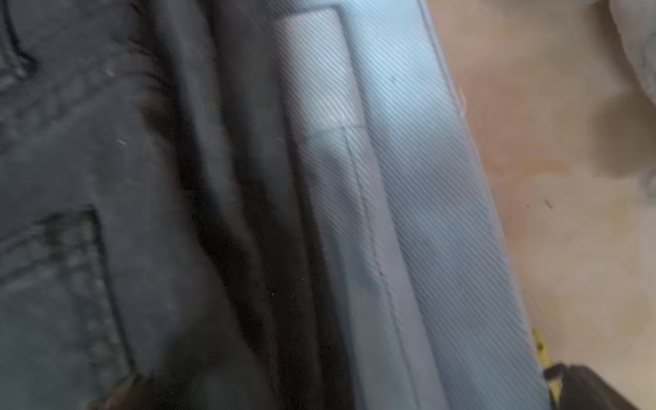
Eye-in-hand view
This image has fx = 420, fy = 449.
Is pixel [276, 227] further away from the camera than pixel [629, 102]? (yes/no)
no

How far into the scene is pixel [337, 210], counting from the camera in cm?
11.3 centimetres

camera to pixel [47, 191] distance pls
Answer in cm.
11.1 centimetres

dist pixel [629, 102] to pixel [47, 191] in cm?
28.8 centimetres

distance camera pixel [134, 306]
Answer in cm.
10.0 centimetres

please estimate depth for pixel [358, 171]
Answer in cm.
11.3 centimetres

